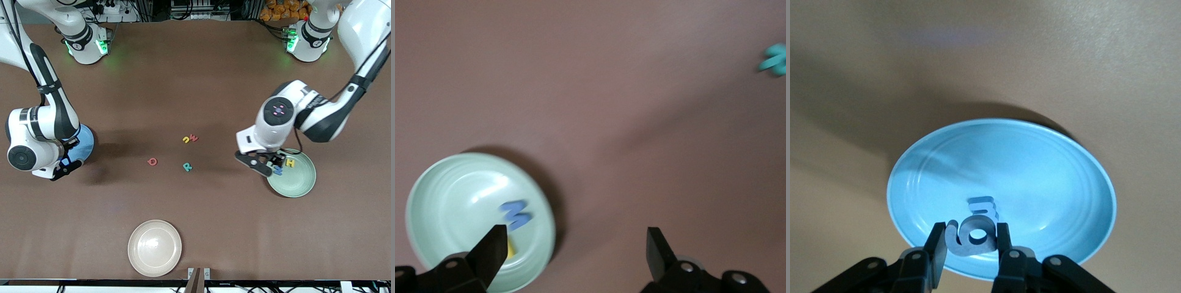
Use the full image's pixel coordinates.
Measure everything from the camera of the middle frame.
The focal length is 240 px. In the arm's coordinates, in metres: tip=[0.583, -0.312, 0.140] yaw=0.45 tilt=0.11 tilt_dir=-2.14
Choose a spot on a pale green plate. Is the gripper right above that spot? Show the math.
Pale green plate: pixel (444, 202)
Where the gripper would land: (595, 180)
Error right in the image ~ -0.212 m
Error up in the image ~ -0.032 m
Image right, in the arm's axes = (cos(yaw), sin(yaw)) = (cos(0.45), sin(0.45)) = (0.900, 0.435)
Image up, in the arm's axes = (-sin(yaw), cos(yaw)) = (-0.435, 0.900)
Move = error right * image right + error up * image up = -0.212 * (0.900, 0.435) + (-0.032) * (-0.435, 0.900) = (-0.177, -0.121) m
Goal = tip + move = (0.583, -0.312) + (-0.177, -0.121) = (0.406, -0.433) m
Length of the move = sqrt((-0.177)**2 + (-0.121)**2) = 0.214 m
Lined up (within 0.02 m)? 0.214 >= 0.02, so no
